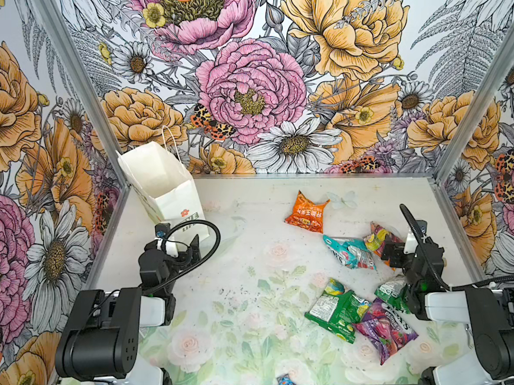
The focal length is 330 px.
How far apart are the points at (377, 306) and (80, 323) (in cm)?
70.4
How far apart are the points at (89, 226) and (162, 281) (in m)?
0.444
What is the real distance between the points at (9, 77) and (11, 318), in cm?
52.5
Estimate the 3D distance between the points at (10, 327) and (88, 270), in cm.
32.0
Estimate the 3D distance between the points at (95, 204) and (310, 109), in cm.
76.1
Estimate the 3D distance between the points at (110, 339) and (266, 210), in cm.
72.3
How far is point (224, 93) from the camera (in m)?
1.016
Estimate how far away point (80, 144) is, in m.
0.984
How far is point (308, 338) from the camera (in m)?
0.861
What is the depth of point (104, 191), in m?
1.125
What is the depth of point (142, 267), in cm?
71.3
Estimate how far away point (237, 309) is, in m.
0.912
